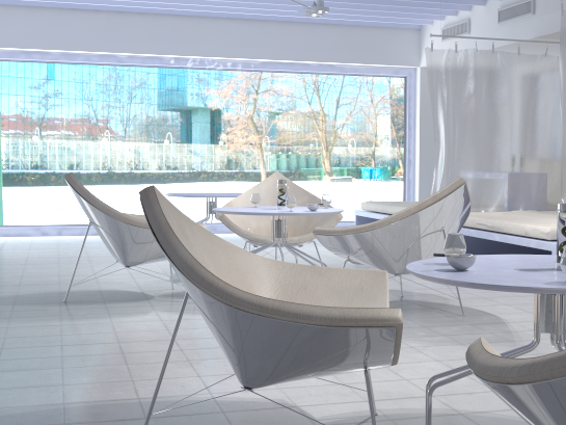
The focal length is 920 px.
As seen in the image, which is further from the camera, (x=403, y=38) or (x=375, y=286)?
(x=403, y=38)

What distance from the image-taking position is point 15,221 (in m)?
11.8

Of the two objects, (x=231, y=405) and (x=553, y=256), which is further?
(x=231, y=405)

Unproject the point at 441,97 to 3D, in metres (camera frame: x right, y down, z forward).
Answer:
(1.42, -1.03, 8.13)

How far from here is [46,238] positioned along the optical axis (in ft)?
32.8

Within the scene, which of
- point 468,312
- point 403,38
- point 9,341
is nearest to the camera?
point 9,341

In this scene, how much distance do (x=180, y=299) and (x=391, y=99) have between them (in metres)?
7.86

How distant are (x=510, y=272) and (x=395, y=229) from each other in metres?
2.43

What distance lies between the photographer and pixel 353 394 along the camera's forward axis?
3300 millimetres

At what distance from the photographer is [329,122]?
12.7m

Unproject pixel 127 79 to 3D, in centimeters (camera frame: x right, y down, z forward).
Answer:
(-199, -171, 1201)

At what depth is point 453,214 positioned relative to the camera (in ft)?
16.5

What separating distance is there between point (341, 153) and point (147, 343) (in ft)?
28.6

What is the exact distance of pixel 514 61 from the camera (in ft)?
27.2

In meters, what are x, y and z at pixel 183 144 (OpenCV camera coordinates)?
(-1.30, -0.89, 12.22)

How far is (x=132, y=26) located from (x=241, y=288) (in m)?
7.81

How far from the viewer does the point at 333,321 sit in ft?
7.35

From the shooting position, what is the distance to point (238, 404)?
125 inches

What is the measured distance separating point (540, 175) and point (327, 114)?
15.4 ft

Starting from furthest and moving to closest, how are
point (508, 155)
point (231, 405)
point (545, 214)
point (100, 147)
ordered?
1. point (100, 147)
2. point (508, 155)
3. point (545, 214)
4. point (231, 405)

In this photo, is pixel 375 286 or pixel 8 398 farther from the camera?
pixel 8 398

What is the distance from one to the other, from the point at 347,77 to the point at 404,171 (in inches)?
81.2

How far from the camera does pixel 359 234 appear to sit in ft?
16.2
